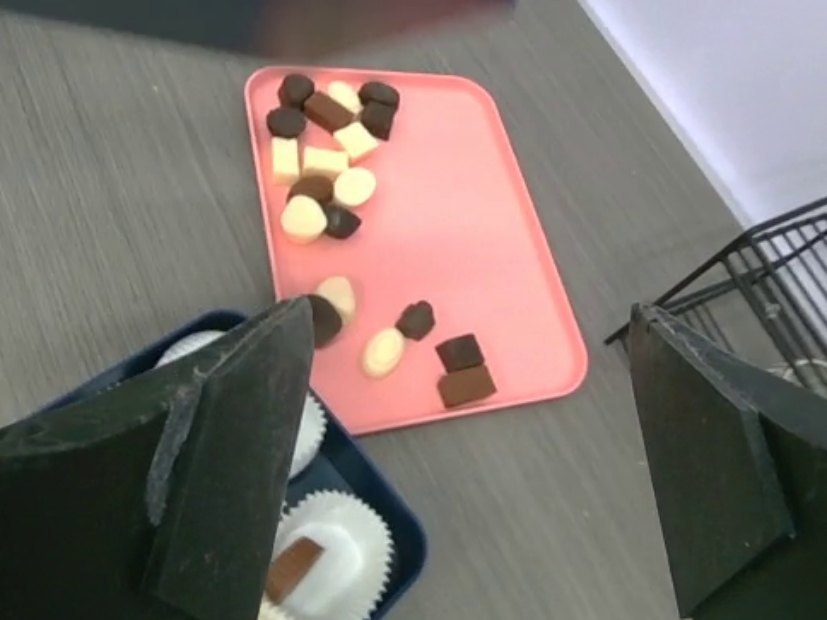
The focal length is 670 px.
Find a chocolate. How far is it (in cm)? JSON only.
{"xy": [469, 385], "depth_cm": 45.0}
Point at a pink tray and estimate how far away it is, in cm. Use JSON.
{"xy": [450, 238], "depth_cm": 53.0}
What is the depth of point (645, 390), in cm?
13.2
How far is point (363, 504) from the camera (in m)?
0.38
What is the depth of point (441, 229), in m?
0.53
